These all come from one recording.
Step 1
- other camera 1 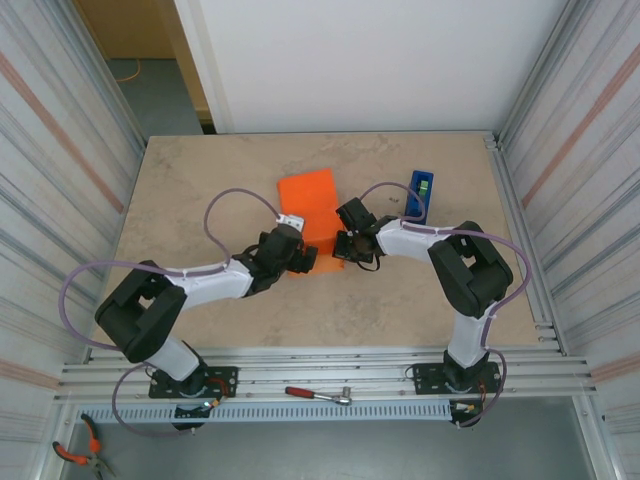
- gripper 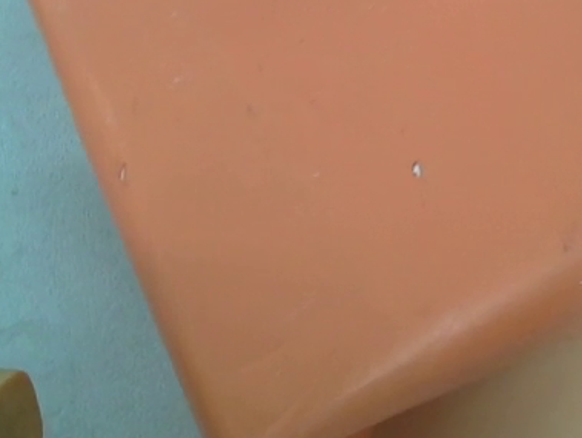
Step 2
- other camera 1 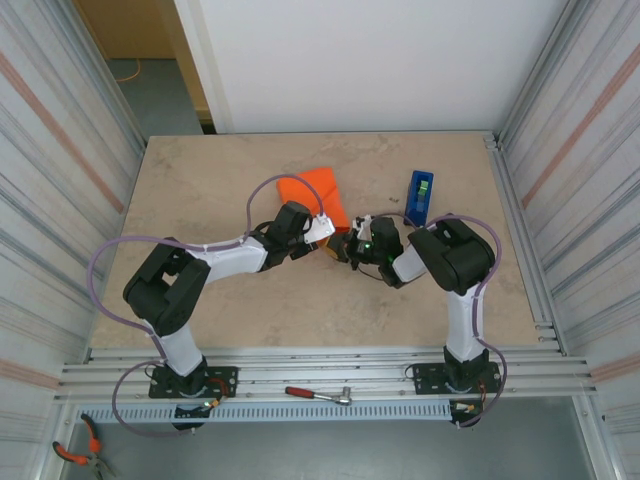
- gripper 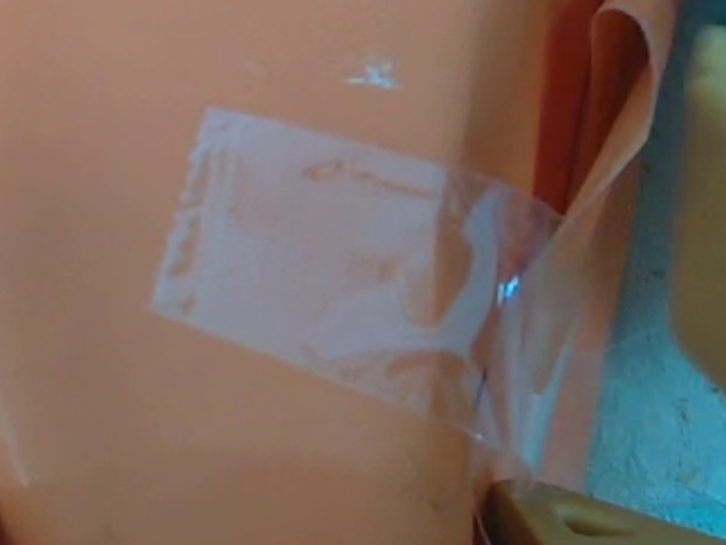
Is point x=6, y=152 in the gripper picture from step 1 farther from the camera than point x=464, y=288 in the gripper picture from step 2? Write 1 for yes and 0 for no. 1
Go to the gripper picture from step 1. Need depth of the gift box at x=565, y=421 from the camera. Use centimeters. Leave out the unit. 13.9
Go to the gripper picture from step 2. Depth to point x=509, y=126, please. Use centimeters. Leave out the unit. 7.6
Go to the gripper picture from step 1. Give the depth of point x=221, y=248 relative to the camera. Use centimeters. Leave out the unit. 9.6
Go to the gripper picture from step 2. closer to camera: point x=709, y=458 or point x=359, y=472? point x=359, y=472
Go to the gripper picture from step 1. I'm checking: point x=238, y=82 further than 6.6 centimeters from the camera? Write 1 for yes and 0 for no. 1
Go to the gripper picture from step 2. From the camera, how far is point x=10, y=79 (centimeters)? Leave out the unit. 8.6
